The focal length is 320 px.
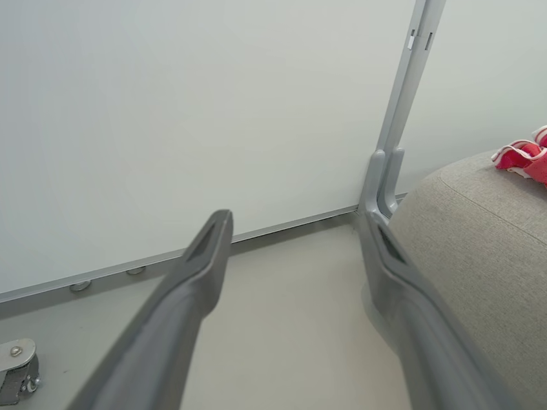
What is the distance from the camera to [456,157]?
0.94 m

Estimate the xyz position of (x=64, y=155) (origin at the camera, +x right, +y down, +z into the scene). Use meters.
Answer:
(-0.296, -0.072, 0.452)

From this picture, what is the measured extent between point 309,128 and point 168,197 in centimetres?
29.9

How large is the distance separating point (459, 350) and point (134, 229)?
1.924 feet

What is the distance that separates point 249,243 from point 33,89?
20.66 inches

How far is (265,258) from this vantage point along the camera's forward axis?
0.75m

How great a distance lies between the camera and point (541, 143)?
41.0cm

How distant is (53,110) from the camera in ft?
1.36

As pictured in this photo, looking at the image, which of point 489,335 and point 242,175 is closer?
point 489,335

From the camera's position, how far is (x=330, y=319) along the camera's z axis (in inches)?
24.60

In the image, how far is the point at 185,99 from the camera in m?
0.48

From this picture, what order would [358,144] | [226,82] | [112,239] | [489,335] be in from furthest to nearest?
[358,144]
[112,239]
[226,82]
[489,335]

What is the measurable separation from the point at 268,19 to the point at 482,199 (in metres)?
0.41

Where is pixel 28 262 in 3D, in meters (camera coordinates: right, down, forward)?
(-0.397, 0.093, 0.516)

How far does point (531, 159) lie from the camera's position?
1.279ft

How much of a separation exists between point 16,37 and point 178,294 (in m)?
0.45

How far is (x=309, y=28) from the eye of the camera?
508 mm

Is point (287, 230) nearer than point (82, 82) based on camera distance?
No

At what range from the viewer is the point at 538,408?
0.35 meters

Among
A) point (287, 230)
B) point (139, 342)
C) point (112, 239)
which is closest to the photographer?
point (139, 342)

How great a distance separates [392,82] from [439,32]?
142 millimetres

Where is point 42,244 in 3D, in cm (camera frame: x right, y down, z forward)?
(-37.0, 6.3, 50.9)

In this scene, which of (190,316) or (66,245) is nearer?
(190,316)
